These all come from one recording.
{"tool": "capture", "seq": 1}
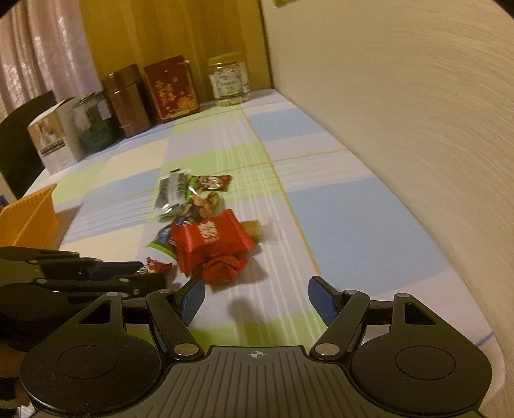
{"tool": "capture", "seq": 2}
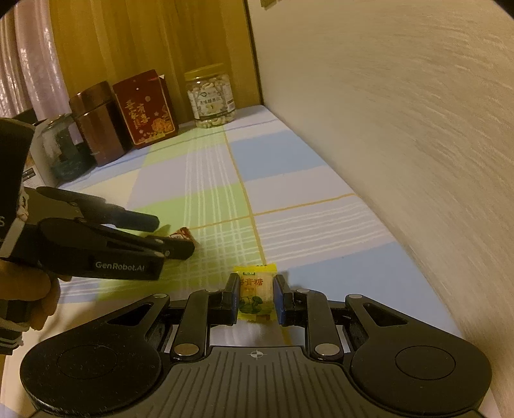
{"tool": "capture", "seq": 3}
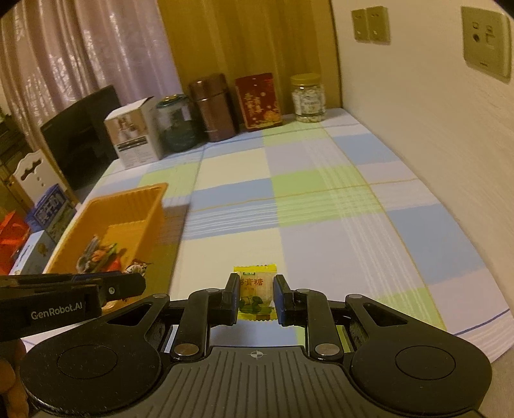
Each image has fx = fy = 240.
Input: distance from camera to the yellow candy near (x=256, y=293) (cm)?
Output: 13.4 cm
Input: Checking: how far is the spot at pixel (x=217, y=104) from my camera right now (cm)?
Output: 61.3 cm
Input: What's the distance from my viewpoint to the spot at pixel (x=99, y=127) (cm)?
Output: 77.5 cm
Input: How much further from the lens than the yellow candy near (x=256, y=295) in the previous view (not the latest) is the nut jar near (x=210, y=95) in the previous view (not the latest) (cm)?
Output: 32.2 cm
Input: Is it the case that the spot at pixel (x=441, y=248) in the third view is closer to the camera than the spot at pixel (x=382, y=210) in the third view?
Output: Yes
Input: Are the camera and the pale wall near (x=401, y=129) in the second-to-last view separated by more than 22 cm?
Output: No
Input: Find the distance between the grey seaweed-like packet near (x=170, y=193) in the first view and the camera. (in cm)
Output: 27.9 cm
